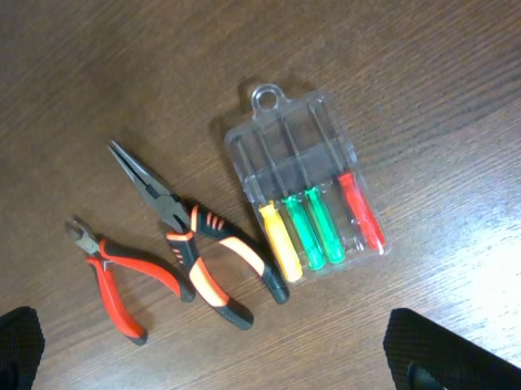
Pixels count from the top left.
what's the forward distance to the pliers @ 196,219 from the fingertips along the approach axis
14.9 centimetres or so.
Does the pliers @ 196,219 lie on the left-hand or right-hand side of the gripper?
left
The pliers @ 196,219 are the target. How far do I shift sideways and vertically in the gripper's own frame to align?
Shift 1.1 centimetres to the left and 4.9 centimetres down.
